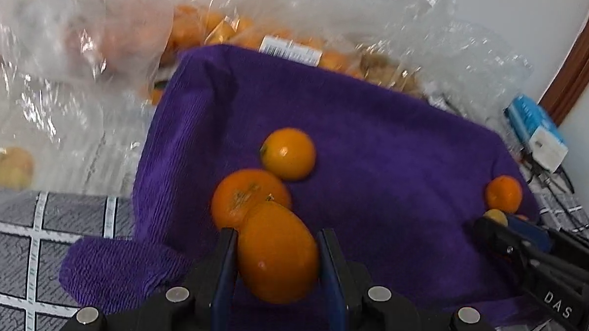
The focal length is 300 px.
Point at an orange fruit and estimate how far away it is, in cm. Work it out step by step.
Location: (277, 249)
Opposite edges: (237, 253), (318, 253)
Apparent size = 318 - 237 = 81 px
True size: about 2.9 cm
Depth = focal length * true size / apparent size = 300 * 2.9 / 81 = 10.7 cm
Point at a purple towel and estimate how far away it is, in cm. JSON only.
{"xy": [400, 174], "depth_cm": 23.8}
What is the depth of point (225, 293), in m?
0.081
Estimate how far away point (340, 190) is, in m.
0.205
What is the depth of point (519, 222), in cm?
17.3
